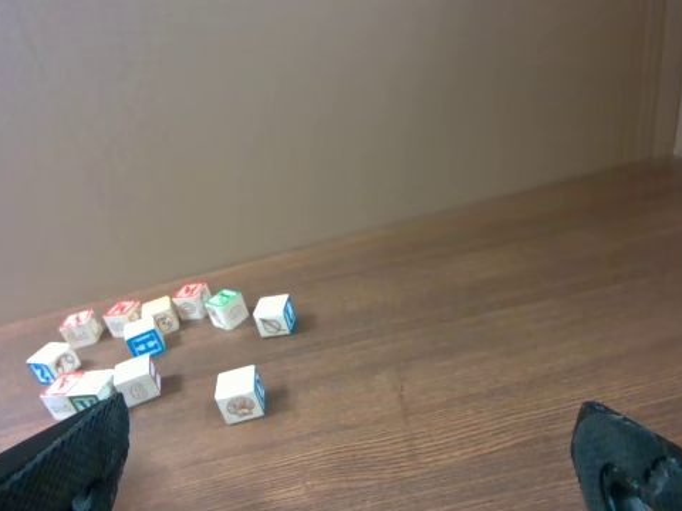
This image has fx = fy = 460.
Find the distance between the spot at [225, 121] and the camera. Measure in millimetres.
555
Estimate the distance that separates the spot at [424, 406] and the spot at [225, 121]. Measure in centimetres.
40.3
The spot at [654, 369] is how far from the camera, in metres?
0.315
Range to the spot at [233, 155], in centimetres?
57.4
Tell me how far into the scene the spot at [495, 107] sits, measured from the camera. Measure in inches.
23.2
